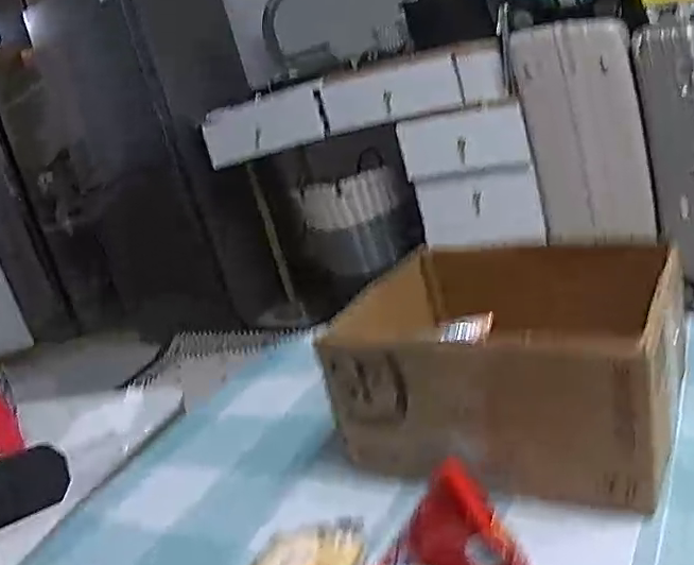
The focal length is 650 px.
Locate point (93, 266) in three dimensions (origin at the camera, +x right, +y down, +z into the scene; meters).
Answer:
(-1.176, -0.126, 2.934)

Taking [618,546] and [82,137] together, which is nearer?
[618,546]

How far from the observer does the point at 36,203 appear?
292.6 cm

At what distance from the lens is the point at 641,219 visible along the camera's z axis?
70.42 inches

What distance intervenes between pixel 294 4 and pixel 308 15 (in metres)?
0.086

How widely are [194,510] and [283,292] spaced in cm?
239.9

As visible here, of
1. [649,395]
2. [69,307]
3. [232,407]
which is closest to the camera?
[649,395]

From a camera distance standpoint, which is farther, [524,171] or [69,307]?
[69,307]

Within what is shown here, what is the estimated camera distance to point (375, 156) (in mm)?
2396

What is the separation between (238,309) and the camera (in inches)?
105.62

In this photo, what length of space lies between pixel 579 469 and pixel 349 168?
7.077ft

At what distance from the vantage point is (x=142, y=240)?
2.750m

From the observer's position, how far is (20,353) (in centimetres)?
343.2

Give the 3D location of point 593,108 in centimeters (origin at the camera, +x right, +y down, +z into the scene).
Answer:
(68.0, -52.9, 173.9)

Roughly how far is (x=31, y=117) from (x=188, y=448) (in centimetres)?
270.1

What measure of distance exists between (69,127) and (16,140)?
0.380 meters

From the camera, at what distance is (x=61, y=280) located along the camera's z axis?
3.053 metres

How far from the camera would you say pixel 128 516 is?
49.1cm

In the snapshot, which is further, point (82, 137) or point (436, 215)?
point (82, 137)

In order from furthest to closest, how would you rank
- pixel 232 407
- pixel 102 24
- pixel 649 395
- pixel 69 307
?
pixel 69 307 > pixel 102 24 > pixel 232 407 > pixel 649 395

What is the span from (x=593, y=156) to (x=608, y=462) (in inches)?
64.26

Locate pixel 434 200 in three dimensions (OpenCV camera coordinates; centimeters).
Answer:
(27.4, -26.9, 208.1)

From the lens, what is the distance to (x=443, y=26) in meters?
1.912
